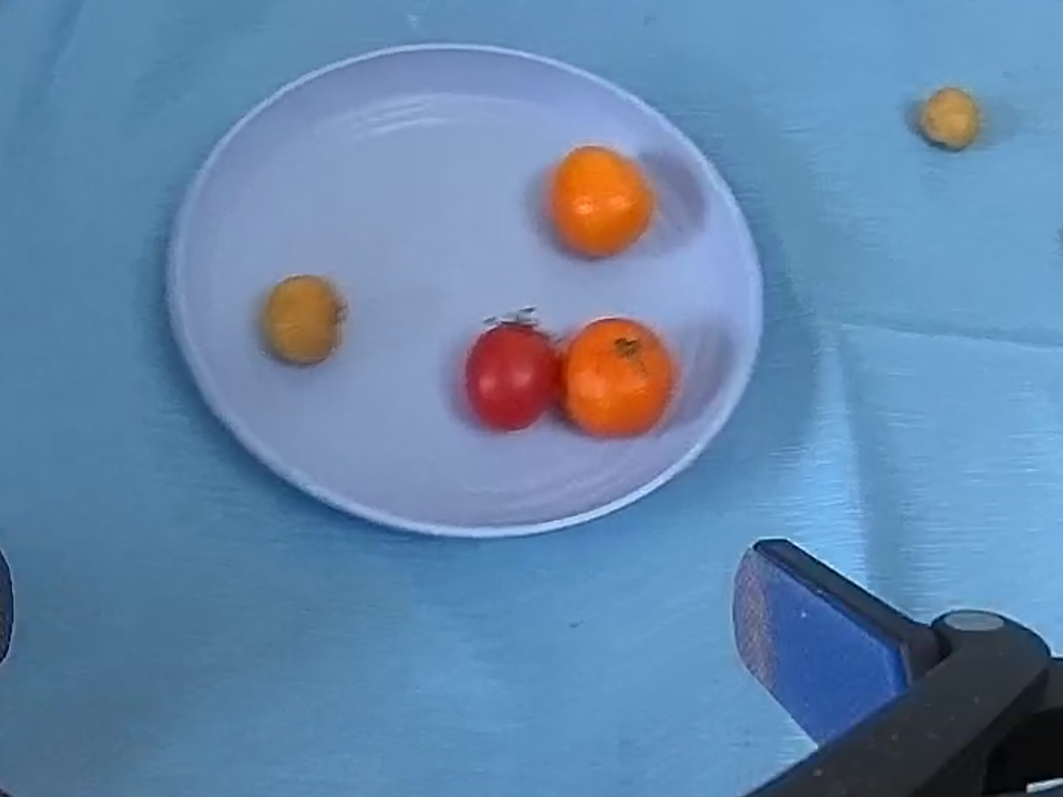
[INFO] the small tan fruit at (x=304, y=319) depth estimate: 35.2 centimeters
[INFO] pale blue plate (x, y): (x=383, y=180)
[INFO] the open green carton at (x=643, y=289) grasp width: no open green carton in this image
[INFO] red tomato (x, y): (x=510, y=374)
